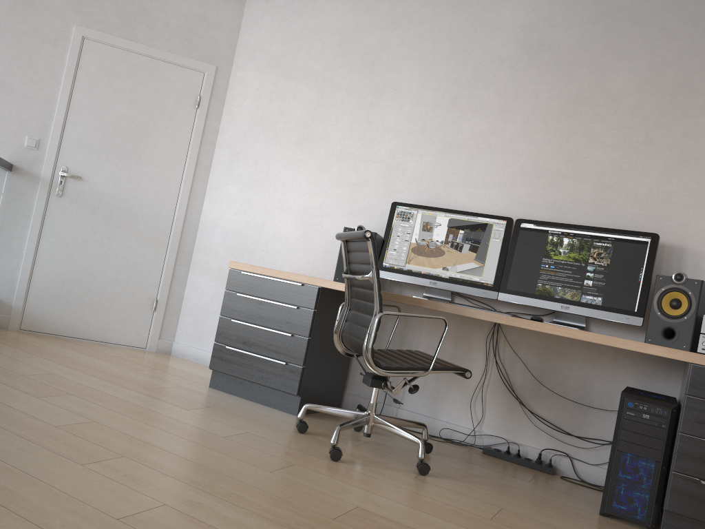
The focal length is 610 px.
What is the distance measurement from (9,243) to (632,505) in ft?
13.1

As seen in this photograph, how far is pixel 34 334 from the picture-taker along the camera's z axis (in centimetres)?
415

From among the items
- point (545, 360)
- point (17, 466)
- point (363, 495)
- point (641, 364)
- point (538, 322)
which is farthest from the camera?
point (545, 360)

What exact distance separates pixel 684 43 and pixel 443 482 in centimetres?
252

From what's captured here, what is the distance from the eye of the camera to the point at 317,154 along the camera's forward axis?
4092 millimetres

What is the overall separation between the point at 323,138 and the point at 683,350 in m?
2.52

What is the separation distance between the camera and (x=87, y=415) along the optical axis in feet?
8.29

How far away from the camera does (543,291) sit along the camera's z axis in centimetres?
317

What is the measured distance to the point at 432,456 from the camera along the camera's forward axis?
3003 mm

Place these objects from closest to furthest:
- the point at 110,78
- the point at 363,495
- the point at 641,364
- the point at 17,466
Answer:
the point at 17,466
the point at 363,495
the point at 641,364
the point at 110,78

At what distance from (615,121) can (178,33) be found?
3032 millimetres

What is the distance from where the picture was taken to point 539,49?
3.49 m

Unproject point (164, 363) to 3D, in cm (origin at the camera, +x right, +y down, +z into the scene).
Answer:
(-125, 65, 404)

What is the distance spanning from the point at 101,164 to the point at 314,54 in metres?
1.67

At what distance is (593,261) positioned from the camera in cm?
308

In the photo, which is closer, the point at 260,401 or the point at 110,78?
the point at 260,401

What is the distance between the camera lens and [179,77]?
4416 mm

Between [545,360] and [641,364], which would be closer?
[641,364]

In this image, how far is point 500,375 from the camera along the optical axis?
333 centimetres

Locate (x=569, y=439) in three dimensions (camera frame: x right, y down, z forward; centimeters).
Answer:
(112, 91, 317)

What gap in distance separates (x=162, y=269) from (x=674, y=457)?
3419 millimetres

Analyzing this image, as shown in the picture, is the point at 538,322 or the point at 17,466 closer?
the point at 17,466

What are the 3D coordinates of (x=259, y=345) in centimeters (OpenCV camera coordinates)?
(-52, 45, 339)
